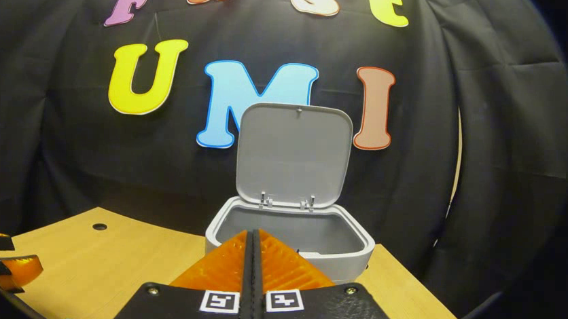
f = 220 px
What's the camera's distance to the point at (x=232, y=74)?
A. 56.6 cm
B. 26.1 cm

A

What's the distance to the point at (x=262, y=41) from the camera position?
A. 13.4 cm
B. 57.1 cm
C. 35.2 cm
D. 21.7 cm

B

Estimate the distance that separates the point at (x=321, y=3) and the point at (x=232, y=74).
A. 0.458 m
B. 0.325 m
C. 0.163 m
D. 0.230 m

A

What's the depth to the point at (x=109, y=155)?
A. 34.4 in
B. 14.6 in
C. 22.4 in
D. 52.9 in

C

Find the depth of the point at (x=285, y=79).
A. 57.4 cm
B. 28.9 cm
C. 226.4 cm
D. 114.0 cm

A

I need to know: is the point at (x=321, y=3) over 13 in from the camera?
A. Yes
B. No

A

